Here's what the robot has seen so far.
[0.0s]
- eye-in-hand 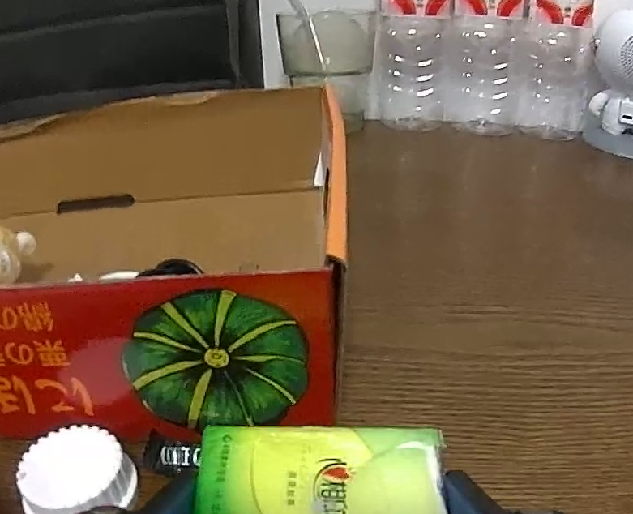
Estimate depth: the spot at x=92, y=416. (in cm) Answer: 19.8
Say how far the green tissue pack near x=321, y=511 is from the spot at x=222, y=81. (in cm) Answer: 40.1
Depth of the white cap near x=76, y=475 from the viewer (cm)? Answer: 17.2
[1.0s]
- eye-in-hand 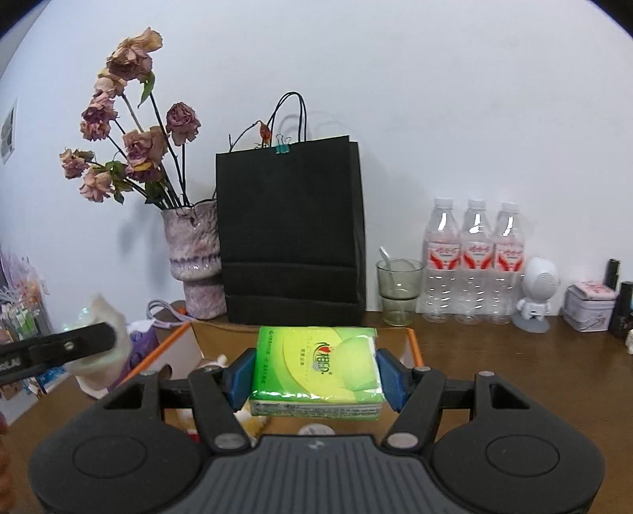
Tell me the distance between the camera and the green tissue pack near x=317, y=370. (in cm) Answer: 12.8
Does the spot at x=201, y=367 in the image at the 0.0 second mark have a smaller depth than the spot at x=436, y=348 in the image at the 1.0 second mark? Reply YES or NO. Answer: YES
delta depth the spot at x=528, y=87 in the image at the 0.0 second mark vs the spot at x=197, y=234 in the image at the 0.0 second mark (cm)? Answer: 15.4
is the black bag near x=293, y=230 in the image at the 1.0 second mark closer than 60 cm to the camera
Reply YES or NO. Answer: YES
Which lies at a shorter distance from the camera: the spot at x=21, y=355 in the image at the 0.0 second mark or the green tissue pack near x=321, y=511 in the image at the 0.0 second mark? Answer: green tissue pack near x=321, y=511 in the image at the 0.0 second mark
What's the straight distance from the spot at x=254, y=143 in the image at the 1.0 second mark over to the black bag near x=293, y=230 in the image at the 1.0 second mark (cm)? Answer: 21.4
